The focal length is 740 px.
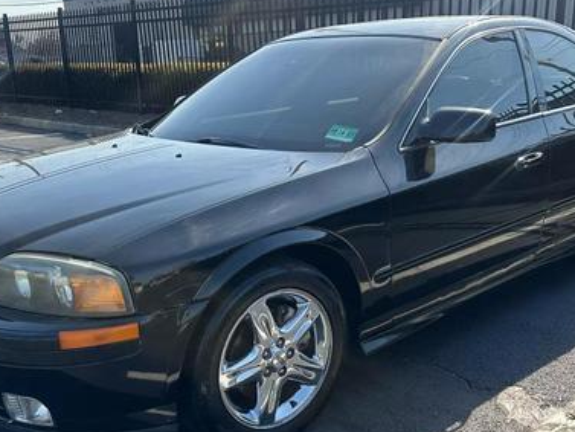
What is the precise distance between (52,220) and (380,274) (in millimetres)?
1358

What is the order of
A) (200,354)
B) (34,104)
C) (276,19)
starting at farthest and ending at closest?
(34,104) → (276,19) → (200,354)

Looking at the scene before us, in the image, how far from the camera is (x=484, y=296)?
4.52 metres

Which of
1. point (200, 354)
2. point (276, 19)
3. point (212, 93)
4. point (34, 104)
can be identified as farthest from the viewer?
point (34, 104)

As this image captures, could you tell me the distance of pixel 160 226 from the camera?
258 cm

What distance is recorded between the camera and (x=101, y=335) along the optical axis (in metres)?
2.40

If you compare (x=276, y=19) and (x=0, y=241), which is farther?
(x=276, y=19)

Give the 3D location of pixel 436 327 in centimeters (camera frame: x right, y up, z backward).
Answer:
(83, -62, -407)

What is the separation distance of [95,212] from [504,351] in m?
2.20

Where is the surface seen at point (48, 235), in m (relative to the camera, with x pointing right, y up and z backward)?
(-0.84, -0.07, -2.59)

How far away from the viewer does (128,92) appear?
14049 mm

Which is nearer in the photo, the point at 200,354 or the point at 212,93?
the point at 200,354

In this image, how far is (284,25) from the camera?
11.5 m

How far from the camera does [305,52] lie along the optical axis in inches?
162

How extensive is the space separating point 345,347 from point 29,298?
52.9 inches

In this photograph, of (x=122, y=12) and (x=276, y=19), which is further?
(x=122, y=12)

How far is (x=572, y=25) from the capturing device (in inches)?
355

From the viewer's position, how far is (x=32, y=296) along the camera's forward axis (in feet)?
8.18

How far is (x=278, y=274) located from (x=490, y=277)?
1508 mm

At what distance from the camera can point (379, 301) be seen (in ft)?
10.5

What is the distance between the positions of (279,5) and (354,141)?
8.68 meters

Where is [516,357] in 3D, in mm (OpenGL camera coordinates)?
(1154, -715, -3659)

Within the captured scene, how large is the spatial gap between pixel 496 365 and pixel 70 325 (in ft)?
7.02
